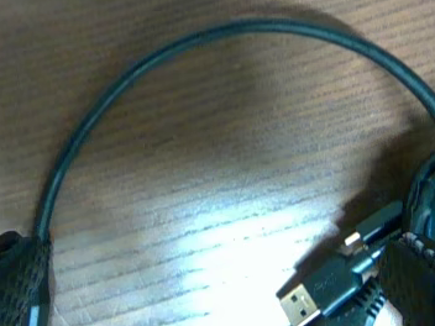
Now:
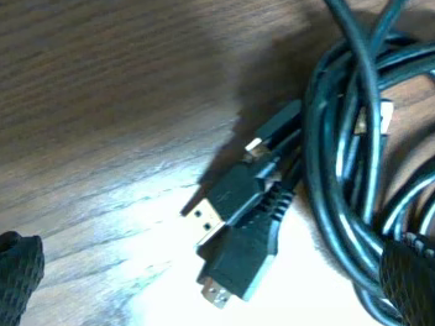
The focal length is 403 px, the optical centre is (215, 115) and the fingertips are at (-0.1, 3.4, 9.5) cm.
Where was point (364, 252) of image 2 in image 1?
out of view
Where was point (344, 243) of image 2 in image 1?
out of view
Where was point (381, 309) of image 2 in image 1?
out of view
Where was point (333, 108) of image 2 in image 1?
out of view
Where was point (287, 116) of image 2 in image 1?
[388, 215]
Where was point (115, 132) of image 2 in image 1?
[225, 214]
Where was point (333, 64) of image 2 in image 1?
out of view
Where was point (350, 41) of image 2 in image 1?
out of view
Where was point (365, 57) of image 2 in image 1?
out of view
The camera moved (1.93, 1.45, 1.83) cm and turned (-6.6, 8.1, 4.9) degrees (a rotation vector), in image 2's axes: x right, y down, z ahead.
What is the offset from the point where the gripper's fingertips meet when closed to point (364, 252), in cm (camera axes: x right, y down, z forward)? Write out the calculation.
Match in image 1: out of view, so can't triangulate
Depth ≈ 13.1 cm
Right of the camera = (x - centre x) × depth / focal length = (364 - 215) × 13.1 / 403 = 4.8 cm
Down from the camera = (y - centre y) × depth / focal length = (252 - 115) × 13.1 / 403 = 4.5 cm
From the fingertips = (right, down, depth) - fingertips = (4.8, 4.5, 13.1) - (-0.1, 3.4, 9.5) = (4.9, 1.1, 3.6) cm
If I closed now, would that point be between the fingertips? no
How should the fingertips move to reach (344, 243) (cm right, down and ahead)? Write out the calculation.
Match in image 1: out of view, so can't triangulate
Depth ≈ 13.0 cm
Right of the camera = (x - centre x) × depth / focal length = (344 - 215) × 13.0 / 403 = 4.2 cm
Down from the camera = (y - centre y) × depth / focal length = (243 - 115) × 13.0 / 403 = 4.1 cm
From the fingertips = (right, down, depth) - fingertips = (4.2, 4.1, 13.0) - (-0.1, 3.4, 9.5) = (4.3, 0.7, 3.5) cm
If I closed now, would that point be between the fingertips? no
